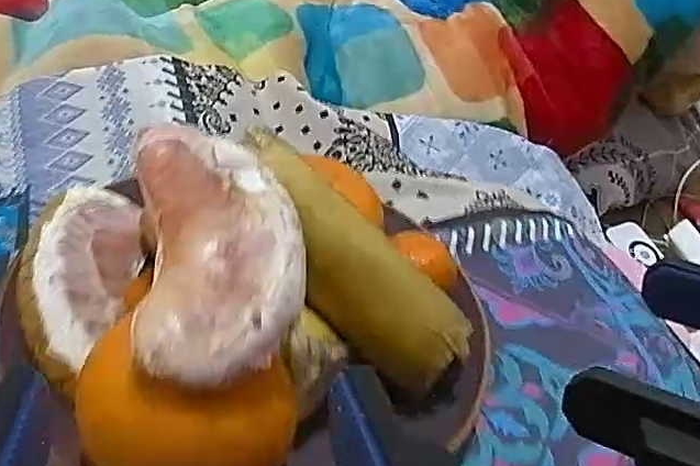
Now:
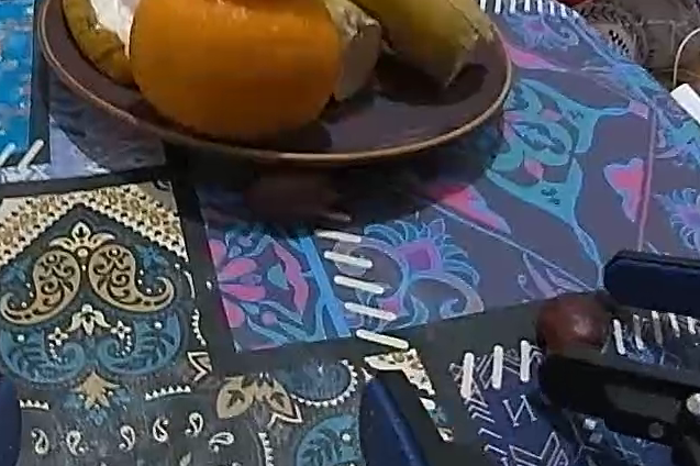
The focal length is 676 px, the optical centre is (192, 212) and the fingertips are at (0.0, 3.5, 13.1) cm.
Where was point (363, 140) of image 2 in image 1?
out of view
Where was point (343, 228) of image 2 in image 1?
out of view
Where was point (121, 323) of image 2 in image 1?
out of view
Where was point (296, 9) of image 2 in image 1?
[244, 401]
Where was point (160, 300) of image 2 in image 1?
out of view
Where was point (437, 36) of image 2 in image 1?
[409, 354]
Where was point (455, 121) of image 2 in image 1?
[423, 449]
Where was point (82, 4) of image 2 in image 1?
[34, 317]
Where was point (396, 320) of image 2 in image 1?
out of view
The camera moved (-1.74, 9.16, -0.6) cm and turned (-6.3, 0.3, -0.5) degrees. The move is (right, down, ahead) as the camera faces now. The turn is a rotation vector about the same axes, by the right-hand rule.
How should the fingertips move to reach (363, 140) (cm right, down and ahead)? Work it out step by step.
Match in image 1: out of view, so can't triangulate
Depth by eye ≈ 22.7 cm
Right of the camera ≈ 5.9 cm
Down from the camera ≈ -2.5 cm
Offset = (right, down, depth) - fingertips = (5.9, -2.5, 22.7) - (0.0, 3.5, 13.1) = (5.9, -6.0, 9.6) cm
Is that point where the fingertips would close? no
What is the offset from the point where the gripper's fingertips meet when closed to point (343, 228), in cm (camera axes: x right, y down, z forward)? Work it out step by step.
Match in image 1: out of view, so can't triangulate
Depth by eye ≈ 21.2 cm
Right of the camera = (x - centre x) · depth / focal length = (343 - 192) · 21.2 / 676 = 4.7 cm
Down from the camera = (y - centre y) · depth / focal length = (228 - 212) · 21.2 / 676 = 0.5 cm
Offset = (right, down, depth) - fingertips = (4.7, 0.5, 21.2) - (0.0, 3.5, 13.1) = (4.7, -3.0, 8.1) cm
Is that point where the fingertips would close? no
